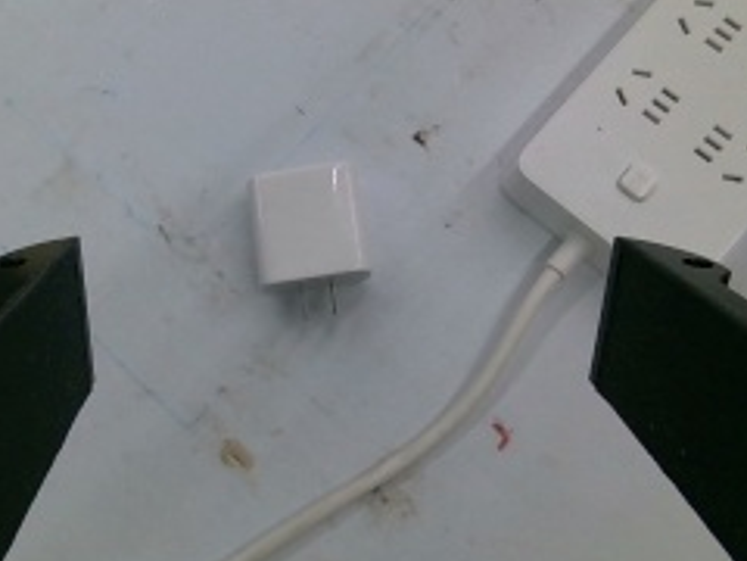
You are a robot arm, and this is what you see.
- width of the white charger block in scene: 43 mm.
